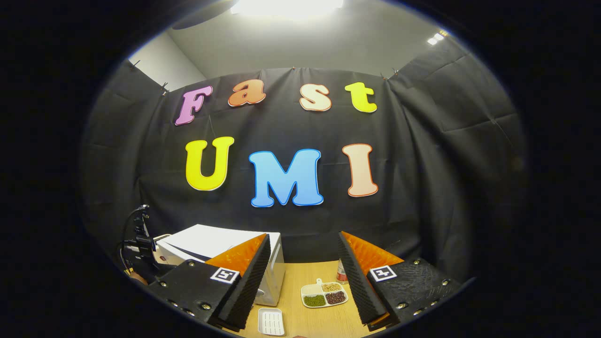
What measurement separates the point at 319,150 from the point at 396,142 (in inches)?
19.21

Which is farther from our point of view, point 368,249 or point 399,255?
point 399,255

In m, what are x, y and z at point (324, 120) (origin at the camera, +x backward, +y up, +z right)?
(-0.757, 0.314, 0.123)

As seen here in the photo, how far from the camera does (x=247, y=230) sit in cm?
65.1

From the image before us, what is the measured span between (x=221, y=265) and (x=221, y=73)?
260.8 centimetres

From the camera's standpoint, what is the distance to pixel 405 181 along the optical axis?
0.70 m

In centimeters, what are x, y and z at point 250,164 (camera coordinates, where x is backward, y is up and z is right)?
(-69.9, 4.1, -24.3)

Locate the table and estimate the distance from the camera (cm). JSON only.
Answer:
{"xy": [300, 277], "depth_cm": 48.6}

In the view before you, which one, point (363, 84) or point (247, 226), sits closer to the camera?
point (247, 226)

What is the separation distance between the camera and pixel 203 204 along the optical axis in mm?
644

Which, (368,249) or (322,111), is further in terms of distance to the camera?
(322,111)

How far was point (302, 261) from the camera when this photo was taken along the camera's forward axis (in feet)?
2.04

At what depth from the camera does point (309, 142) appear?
2.403 ft

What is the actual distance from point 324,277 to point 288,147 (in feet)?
2.31

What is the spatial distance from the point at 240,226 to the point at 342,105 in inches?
36.49

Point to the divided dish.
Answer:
(324, 294)

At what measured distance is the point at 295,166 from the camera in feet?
2.33

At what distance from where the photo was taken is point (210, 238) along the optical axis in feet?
1.41

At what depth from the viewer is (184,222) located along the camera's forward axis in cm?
60.3
